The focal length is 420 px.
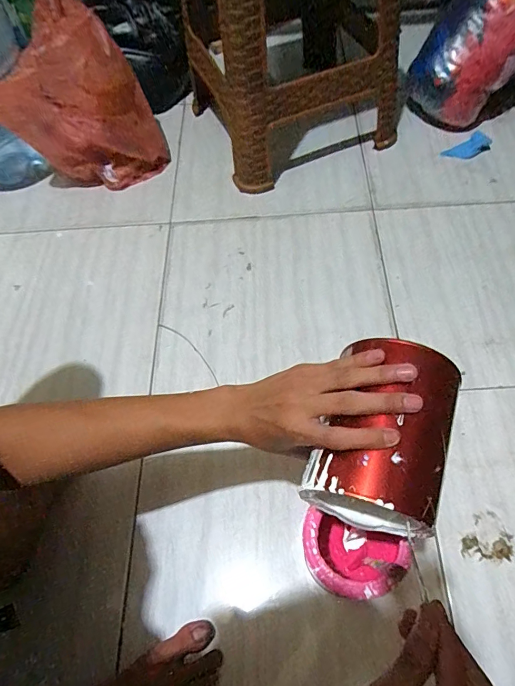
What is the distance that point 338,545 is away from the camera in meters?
0.48

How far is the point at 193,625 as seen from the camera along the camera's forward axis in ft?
1.58

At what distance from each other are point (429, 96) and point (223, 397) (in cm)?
86.6

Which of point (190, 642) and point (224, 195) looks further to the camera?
point (224, 195)

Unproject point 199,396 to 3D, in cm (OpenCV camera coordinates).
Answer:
(-5.3, 5.1, 39.4)

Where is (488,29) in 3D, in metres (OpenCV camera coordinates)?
(0.441, -0.590, 0.832)

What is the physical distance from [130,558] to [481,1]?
3.785ft

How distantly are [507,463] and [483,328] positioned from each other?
0.23 m

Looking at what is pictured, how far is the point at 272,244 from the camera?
82.1cm

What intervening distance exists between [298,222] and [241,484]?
518 mm

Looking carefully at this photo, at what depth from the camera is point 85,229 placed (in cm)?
89.4

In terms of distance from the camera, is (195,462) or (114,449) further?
(195,462)

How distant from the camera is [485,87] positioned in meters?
0.89

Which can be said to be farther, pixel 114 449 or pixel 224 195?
pixel 224 195

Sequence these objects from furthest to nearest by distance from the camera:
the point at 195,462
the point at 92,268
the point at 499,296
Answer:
the point at 92,268, the point at 499,296, the point at 195,462

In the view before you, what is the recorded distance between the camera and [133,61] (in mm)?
1021

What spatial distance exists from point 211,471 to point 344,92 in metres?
0.73

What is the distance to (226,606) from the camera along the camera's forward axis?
49.6 centimetres

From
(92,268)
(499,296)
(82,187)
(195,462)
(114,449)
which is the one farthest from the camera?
(82,187)

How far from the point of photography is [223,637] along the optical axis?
47.6 cm

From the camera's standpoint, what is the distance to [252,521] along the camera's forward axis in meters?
0.55

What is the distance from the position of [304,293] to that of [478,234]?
1.146 feet

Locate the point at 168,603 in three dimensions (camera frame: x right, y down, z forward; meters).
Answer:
(-0.110, 0.326, 0.505)
